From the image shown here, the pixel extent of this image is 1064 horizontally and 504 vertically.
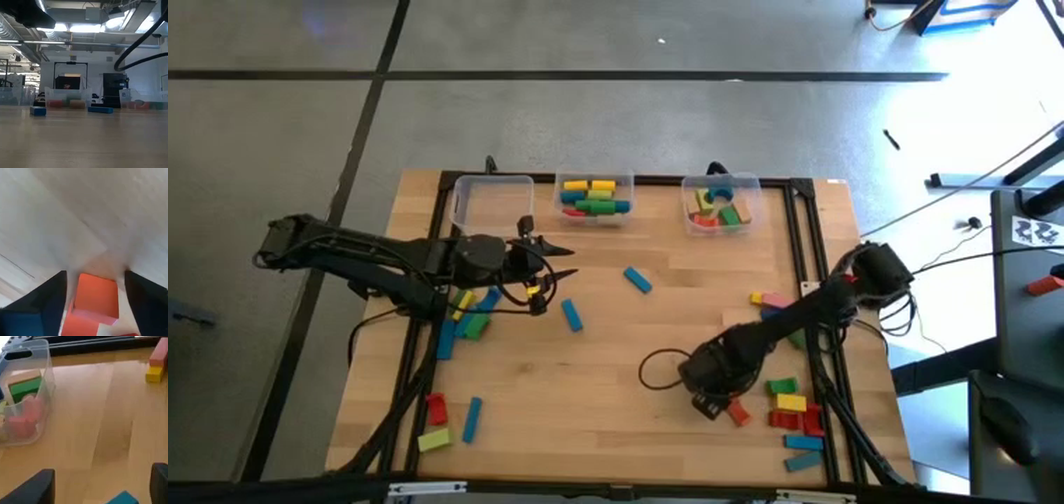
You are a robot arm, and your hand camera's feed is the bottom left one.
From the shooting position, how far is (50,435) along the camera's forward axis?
1.646 ft

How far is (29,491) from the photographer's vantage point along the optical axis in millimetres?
80

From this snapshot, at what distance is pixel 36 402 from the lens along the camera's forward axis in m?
0.483

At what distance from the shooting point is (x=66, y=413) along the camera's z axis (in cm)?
53.6

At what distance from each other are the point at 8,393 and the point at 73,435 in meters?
0.170

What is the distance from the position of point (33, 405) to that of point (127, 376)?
0.188 meters

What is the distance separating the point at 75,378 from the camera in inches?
24.15

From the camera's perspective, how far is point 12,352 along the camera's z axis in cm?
71.1

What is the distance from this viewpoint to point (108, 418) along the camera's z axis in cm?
50.6

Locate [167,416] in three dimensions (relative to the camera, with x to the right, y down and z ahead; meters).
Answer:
(0.119, -0.005, 0.482)

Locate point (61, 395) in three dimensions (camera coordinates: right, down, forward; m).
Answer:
(-0.041, -0.044, 0.578)

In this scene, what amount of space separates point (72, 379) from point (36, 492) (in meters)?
0.542

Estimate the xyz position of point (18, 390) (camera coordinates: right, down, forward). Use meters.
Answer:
(-0.113, -0.051, 0.558)

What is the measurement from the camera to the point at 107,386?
0.572m

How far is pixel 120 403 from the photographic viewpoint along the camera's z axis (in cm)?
52.7

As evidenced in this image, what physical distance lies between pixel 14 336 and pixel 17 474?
1.440 feet
